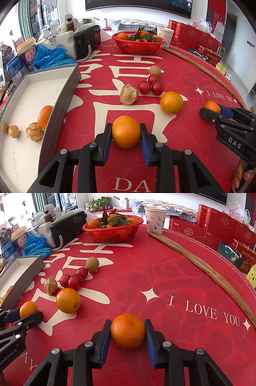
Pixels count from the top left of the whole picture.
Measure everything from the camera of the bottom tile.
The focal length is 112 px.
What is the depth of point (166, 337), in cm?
11.7
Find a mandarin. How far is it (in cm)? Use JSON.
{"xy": [128, 331], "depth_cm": 9.5}
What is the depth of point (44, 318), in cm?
13.7
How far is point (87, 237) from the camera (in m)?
0.317
